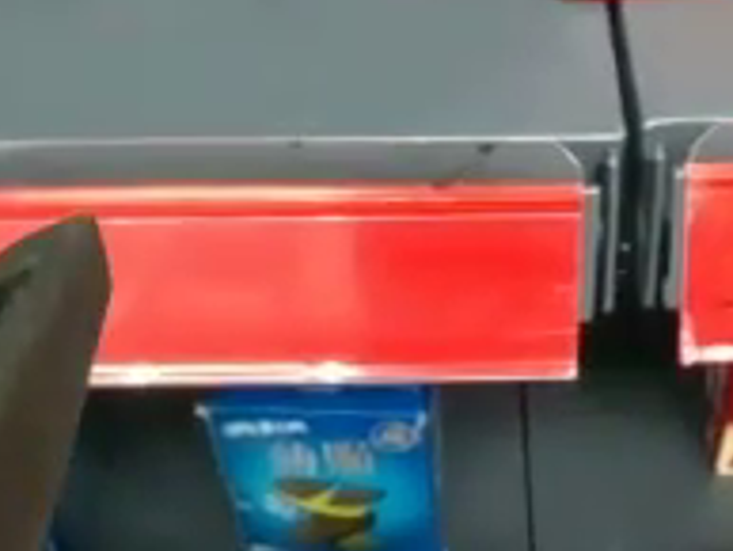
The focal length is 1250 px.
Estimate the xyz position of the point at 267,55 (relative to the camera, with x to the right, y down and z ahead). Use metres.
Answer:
(-0.019, -0.045, 0.260)

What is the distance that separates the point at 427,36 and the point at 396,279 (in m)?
0.05

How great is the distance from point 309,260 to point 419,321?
25 millimetres

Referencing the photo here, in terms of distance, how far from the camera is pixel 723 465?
2.045 feet

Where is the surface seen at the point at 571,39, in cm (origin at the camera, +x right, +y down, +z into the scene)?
(4.3, -4.9, 25.5)

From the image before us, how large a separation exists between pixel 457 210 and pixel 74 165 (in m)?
0.07

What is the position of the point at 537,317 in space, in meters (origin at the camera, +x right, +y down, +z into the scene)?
(0.034, 0.008, 0.245)

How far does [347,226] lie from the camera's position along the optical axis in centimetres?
23.9

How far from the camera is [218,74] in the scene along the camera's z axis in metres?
0.26

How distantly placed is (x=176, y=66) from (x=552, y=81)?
7.7 centimetres

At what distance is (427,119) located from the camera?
9.55 inches

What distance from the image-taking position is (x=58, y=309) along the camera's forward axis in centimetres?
11.0

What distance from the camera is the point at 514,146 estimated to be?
0.23 m

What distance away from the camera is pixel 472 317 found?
0.809 feet

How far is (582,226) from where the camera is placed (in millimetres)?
236

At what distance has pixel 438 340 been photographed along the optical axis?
0.25 meters
